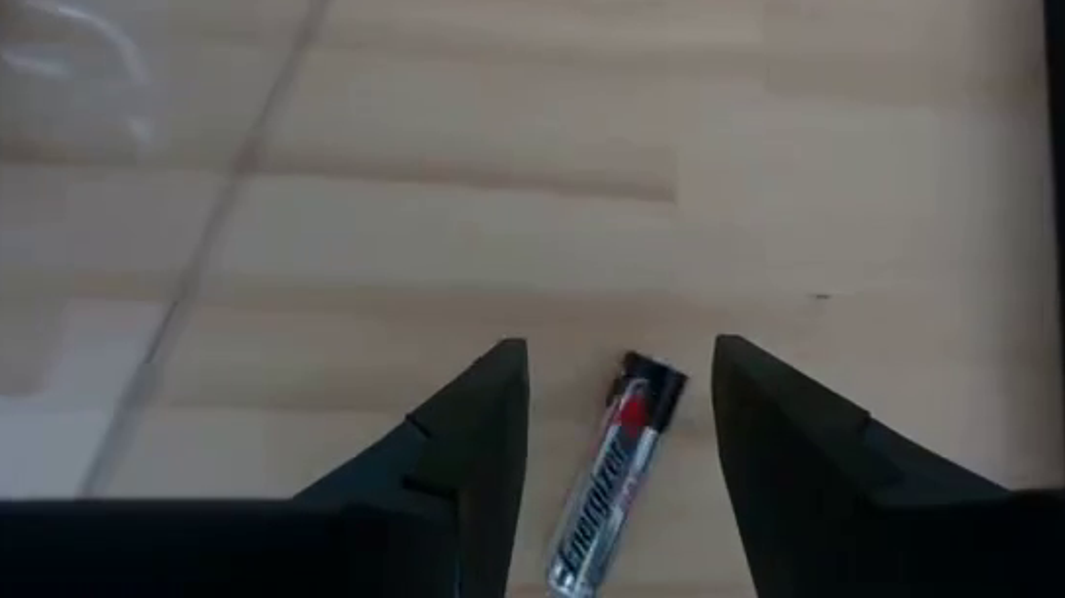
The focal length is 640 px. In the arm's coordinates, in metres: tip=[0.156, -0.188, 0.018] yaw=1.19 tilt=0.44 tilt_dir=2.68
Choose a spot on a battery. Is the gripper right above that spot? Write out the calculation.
Battery: at (645, 393)
Where the gripper would land: (591, 345)
Gap right in the picture: about 0.011 m
Gap up in the picture: about -0.009 m
Picture right, in the arm's axes = (cos(yaw), sin(yaw)) = (cos(1.19), sin(1.19)) = (0.372, 0.928)
Picture up, in the arm's axes = (-sin(yaw), cos(yaw)) = (-0.928, 0.372)
Move = gap right * picture right + gap up * picture up = 0.011 * (0.372, 0.928) + (-0.009) * (-0.928, 0.372) = (0.012, 0.007) m
Goal = tip + move = (0.156, -0.188) + (0.012, 0.007) = (0.168, -0.181) m
Length of the move = sqrt(0.012^2 + 0.007^2) = 0.014 m
Lined up (within 0.02 m)? 0.014 < 0.02, so yes
